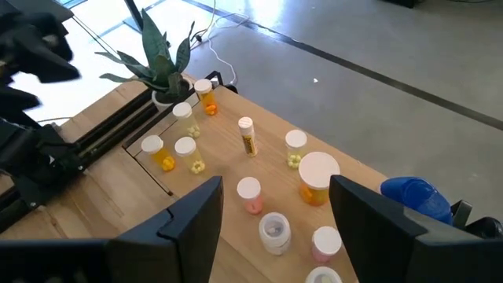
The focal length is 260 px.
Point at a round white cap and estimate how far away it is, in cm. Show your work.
Location: (185, 146)
Edge pixels: (175, 149), (195, 143)
Size in pixels = sqrt((195 - 175)^2 + (149 - 143)^2) = 21 px
Actual size ≈ 2.6 cm
Depth = focal length * actual size / size in pixels = 260 * 2.6 / 21 = 32.2 cm
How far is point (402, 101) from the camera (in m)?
1.67
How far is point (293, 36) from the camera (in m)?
2.21
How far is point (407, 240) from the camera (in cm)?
6.0
